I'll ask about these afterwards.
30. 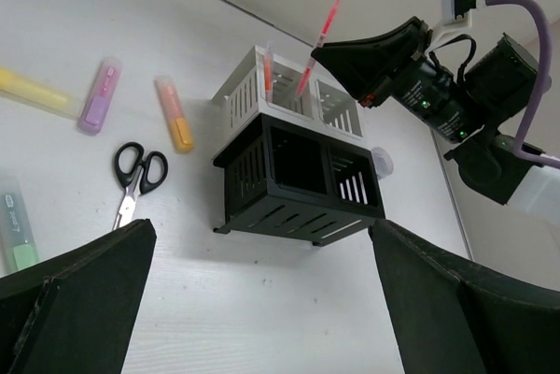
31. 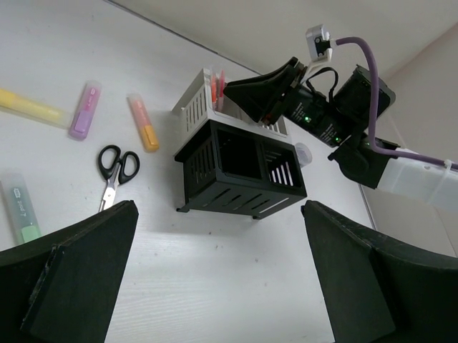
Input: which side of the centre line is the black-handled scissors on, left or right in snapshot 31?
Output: Left.
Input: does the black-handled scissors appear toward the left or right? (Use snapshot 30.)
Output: Left.
